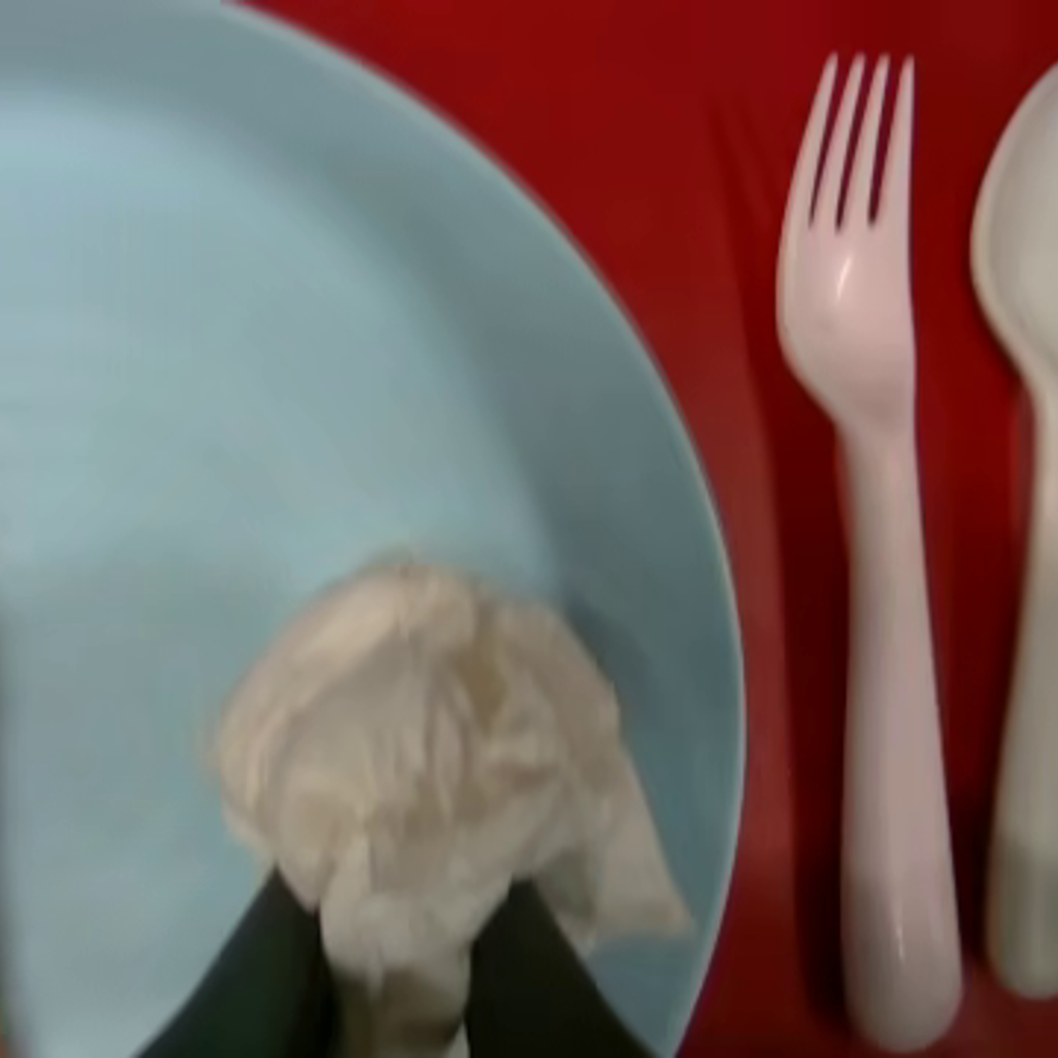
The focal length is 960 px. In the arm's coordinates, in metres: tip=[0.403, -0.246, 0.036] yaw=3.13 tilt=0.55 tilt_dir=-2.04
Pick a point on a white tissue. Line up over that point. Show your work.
White tissue: pixel (424, 765)
Where the gripper would land: (402, 868)
Gap right in the picture ≈ 0.000 m
Gap up in the picture ≈ 0.012 m
Picture right, in the arm's axes = (cos(yaw), sin(yaw)) = (cos(3.13), sin(3.13)) = (-1.000, 0.012)
Picture up, in the arm's axes = (-sin(yaw), cos(yaw)) = (-0.012, -1.000)
Move = gap right × picture right + gap up × picture up = 0.000 × (-1.000, 0.012) + 0.012 × (-0.012, -1.000) = (0.000, -0.012) m
Goal = tip + move = (0.403, -0.246) + (0.000, -0.012) = (0.403, -0.258) m
Length of the move = √(0.000² + (-0.012)²) = 0.012 m
Lined up before the move (within 0.02 m)? 0.012 < 0.02, so yes
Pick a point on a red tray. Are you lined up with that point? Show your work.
Red tray: pixel (633, 98)
Where the gripper would land: (402, 868)
Gap right in the picture ≈ 0.044 m
Gap up in the picture ≈ 0.101 m
Picture right, in the arm's axes = (cos(yaw), sin(yaw)) = (cos(3.13), sin(3.13)) = (-1.000, 0.012)
Picture up, in the arm's axes = (-sin(yaw), cos(yaw)) = (-0.012, -1.000)
Move = gap right × picture right + gap up × picture up = 0.044 × (-1.000, 0.012) + 0.101 × (-0.012, -1.000) = (-0.045, -0.100) m
Goal = tip + move = (0.403, -0.246) + (-0.045, -0.100) = (0.358, -0.346) m
Length of the move = √((-0.045)² + (-0.100)²) = 0.110 m
Lined up (within 0.02 m)? 0.110 ≥ 0.02, so no
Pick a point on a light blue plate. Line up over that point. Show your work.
Light blue plate: pixel (145, 336)
Where the gripper would land: (402, 868)
Gap right in the picture ≈ -0.026 m
Gap up in the picture ≈ 0.060 m
Picture right, in the arm's axes = (cos(yaw), sin(yaw)) = (cos(3.13), sin(3.13)) = (-1.000, 0.012)
Picture up, in the arm's axes = (-sin(yaw), cos(yaw)) = (-0.012, -1.000)
Move = gap right × picture right + gap up × picture up = -0.026 × (-1.000, 0.012) + 0.060 × (-0.012, -1.000) = (0.025, -0.060) m
Goal = tip + move = (0.403, -0.246) + (0.025, -0.060) = (0.428, -0.306) m
Length of the move = √(0.025² + (-0.060)²) = 0.065 m
Lined up before the move (within 0.02 m)? 0.065 ≥ 0.02, so no
